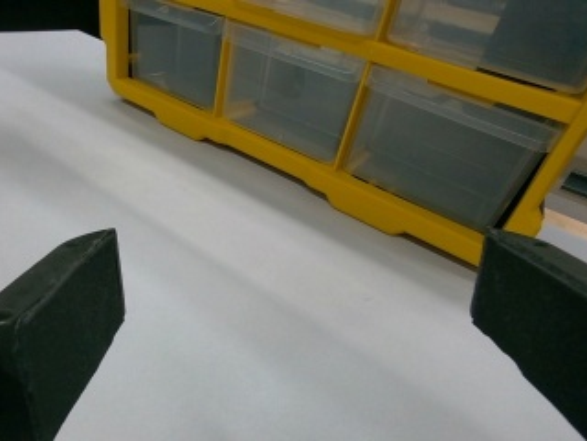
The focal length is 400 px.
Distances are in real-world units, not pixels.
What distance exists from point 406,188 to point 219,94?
0.173 m

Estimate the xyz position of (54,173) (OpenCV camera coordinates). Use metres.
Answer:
(-0.168, -0.033, 0.267)

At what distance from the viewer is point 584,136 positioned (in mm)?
224

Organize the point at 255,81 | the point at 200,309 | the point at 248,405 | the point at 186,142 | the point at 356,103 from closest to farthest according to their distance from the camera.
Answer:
1. the point at 248,405
2. the point at 200,309
3. the point at 356,103
4. the point at 255,81
5. the point at 186,142

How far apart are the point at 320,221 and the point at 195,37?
191 mm

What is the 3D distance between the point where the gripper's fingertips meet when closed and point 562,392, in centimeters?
6.6

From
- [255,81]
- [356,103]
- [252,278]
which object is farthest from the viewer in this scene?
[255,81]

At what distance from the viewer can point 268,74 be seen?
1.028 feet

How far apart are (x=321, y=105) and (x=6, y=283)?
23.1 centimetres

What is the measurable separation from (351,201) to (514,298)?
0.720 feet

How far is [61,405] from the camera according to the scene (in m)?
0.067

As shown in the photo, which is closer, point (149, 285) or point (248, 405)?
point (248, 405)

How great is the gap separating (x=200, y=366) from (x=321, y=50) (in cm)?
21.6

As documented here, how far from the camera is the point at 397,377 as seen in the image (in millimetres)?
193

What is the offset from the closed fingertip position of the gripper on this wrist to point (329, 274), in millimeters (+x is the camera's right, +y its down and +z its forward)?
(21, 26, 132)

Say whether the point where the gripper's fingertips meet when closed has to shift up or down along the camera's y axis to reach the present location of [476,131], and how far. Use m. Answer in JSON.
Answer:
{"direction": "up", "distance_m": 0.062}

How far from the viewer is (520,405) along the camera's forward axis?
0.197 m

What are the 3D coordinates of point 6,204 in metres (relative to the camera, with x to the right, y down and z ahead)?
(-0.174, -0.009, 0.228)

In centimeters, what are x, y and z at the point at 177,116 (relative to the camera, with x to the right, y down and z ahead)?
(-10.7, -9.5, 35.8)

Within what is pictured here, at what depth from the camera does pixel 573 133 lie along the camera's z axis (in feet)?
0.738

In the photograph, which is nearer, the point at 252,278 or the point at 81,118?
the point at 252,278

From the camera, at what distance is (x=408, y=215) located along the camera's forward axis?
0.285 meters

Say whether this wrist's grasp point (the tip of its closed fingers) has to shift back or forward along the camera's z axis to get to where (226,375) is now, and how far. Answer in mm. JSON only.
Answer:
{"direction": "forward", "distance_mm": 59}

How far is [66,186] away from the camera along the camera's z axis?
0.258 metres

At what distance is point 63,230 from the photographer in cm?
22.2

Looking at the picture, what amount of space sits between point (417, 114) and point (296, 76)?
94 millimetres
